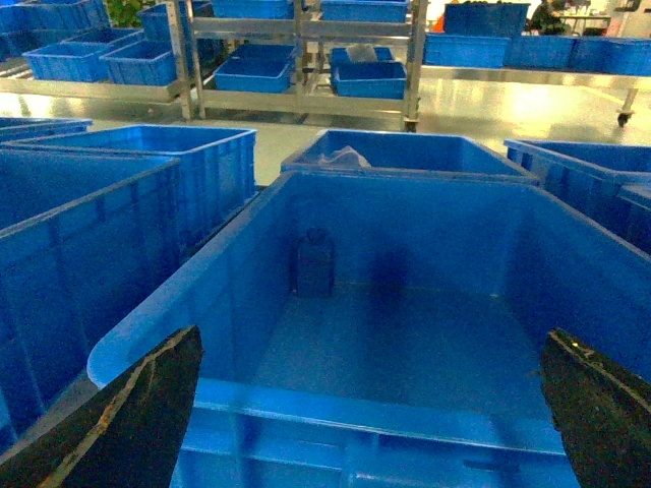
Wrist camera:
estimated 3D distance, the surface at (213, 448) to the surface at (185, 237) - 51 centimeters
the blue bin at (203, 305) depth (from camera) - 26 centimeters
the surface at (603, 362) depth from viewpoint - 8 centimeters
